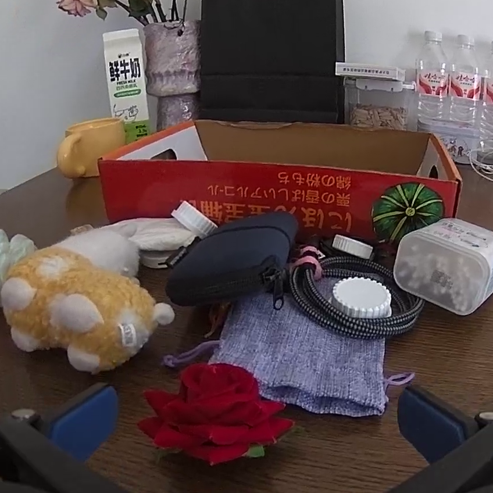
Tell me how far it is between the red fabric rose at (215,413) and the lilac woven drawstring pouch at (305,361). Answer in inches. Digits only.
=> 2.9
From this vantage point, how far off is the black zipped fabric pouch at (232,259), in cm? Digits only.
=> 24.8
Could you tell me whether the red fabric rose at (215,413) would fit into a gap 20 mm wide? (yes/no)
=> No.
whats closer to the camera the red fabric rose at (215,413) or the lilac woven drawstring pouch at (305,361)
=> red fabric rose
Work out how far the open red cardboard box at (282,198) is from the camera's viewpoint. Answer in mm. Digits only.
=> 357
